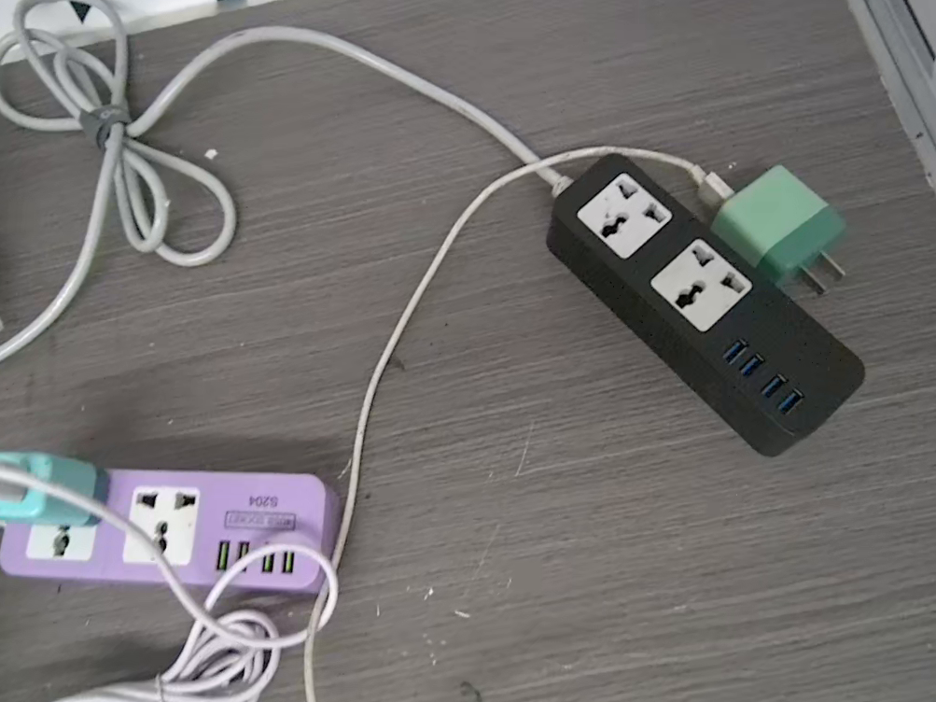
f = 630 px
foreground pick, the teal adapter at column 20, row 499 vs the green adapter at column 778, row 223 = teal adapter
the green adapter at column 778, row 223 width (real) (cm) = 4.6
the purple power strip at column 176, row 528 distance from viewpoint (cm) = 29.3
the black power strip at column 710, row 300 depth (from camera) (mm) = 298
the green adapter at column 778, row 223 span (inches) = 2.7
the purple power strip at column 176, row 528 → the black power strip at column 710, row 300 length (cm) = 27.1
